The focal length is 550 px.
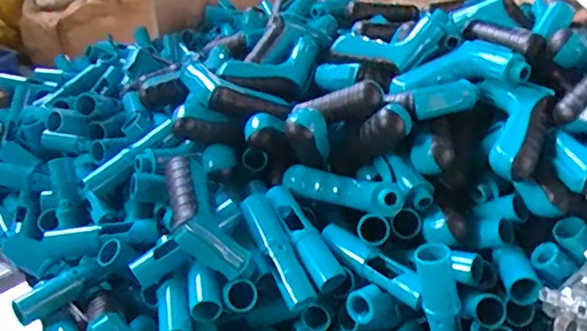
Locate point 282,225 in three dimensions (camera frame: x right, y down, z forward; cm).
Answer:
(-1.2, 6.0, 55.9)

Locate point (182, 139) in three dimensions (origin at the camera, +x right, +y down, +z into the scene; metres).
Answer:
(-0.132, -0.031, 0.659)

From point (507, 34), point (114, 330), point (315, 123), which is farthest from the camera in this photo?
point (507, 34)

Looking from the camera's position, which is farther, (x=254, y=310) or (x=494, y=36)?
(x=494, y=36)

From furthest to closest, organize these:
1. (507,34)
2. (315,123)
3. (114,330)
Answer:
1. (507,34)
2. (315,123)
3. (114,330)

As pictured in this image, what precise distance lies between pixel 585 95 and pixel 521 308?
0.215 m

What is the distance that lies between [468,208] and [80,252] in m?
0.430

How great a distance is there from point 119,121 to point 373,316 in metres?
0.427

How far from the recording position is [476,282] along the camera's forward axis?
534 millimetres

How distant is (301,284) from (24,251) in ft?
1.069

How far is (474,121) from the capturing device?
60.6cm

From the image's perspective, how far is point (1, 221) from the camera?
74.6 centimetres

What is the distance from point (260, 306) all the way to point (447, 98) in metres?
0.290

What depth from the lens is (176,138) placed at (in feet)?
2.151

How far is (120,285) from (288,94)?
0.973 ft

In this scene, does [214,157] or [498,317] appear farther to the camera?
[214,157]

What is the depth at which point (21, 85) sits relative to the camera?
3.110 feet

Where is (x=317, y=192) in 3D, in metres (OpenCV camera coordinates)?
(0.026, 0.028, 0.587)

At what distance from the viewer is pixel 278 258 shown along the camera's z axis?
0.534 meters

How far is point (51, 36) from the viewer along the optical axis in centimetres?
252.1

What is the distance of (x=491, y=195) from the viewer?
0.585 meters

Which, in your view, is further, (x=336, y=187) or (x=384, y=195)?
(x=336, y=187)

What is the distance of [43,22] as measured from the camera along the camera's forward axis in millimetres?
2508
